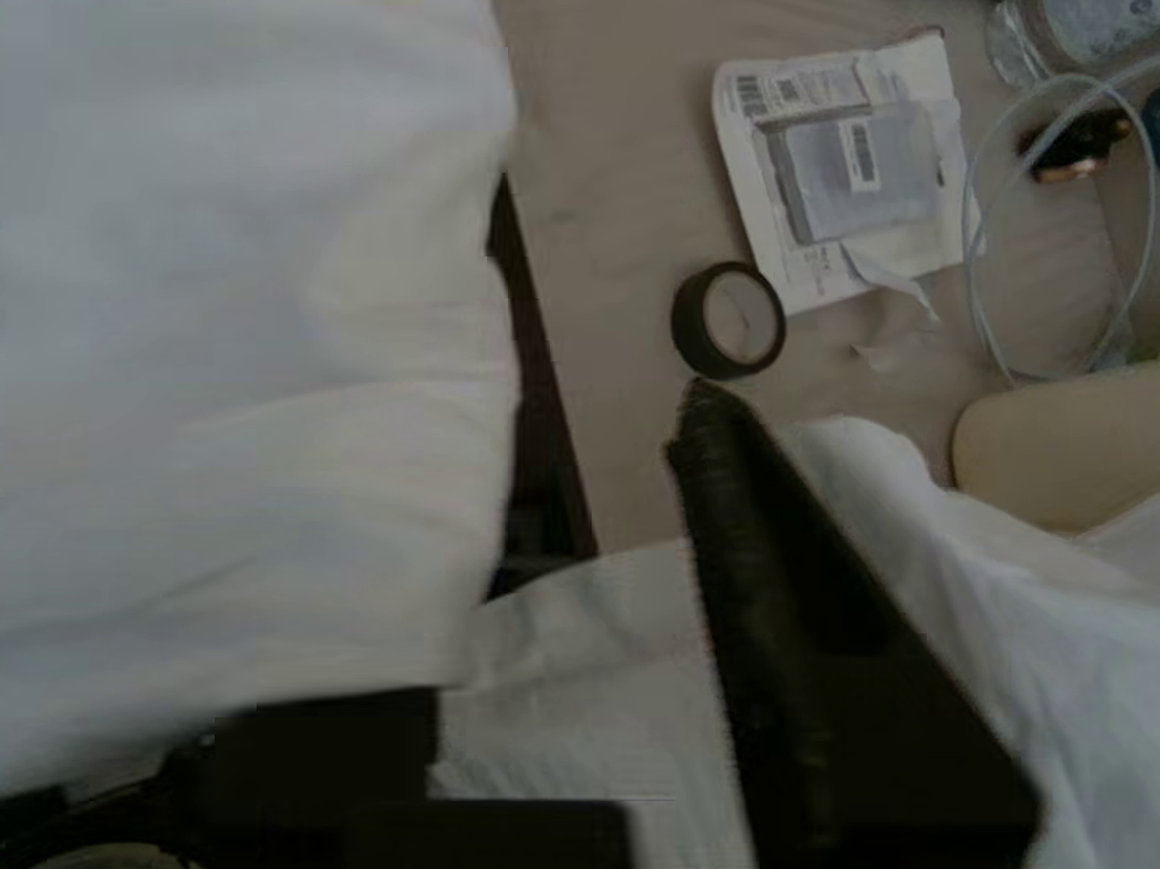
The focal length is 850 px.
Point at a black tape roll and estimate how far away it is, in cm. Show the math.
Position in the image: (732, 334)
Opposite edges: (702, 272), (752, 373)
Apparent size = √((752 - 702)² + (373 - 272)²) = 113 px
True size ≈ 5.3 cm
Depth = focal length × true size / apparent size = 850 × 5.3 / 113 = 39.9 cm
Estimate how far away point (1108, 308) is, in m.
0.54
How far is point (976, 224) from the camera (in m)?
0.50
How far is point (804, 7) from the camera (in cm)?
47.0
